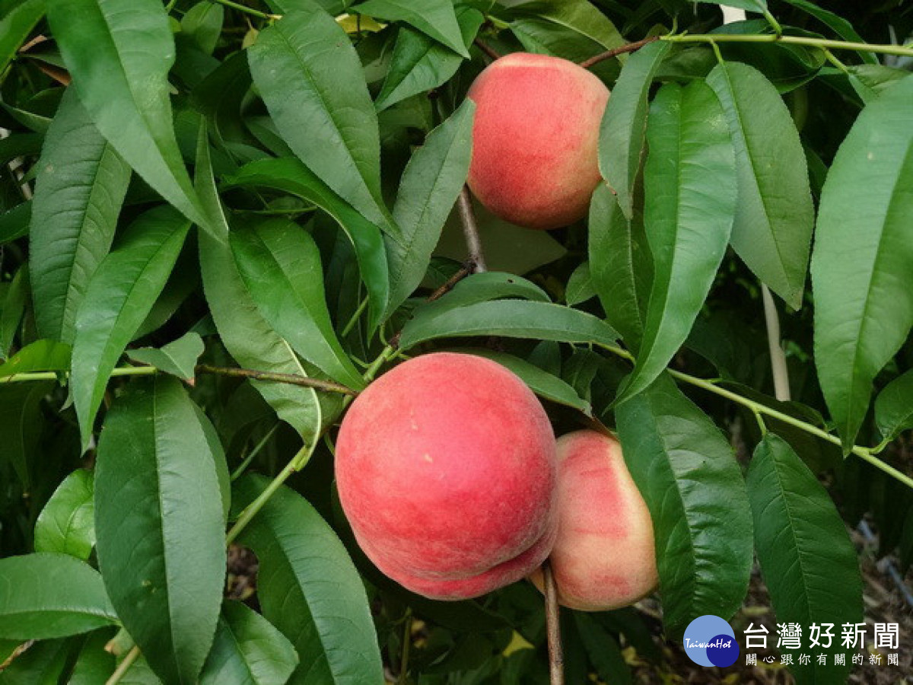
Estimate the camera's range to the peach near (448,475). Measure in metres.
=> ~0.412 m
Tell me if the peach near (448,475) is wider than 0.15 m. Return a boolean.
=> false
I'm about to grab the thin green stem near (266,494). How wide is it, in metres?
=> ~0.003 m
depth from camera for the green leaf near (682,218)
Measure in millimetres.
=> ~426 mm
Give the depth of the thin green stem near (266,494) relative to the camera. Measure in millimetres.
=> ~452 mm
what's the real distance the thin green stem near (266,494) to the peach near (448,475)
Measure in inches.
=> ~3.0 in
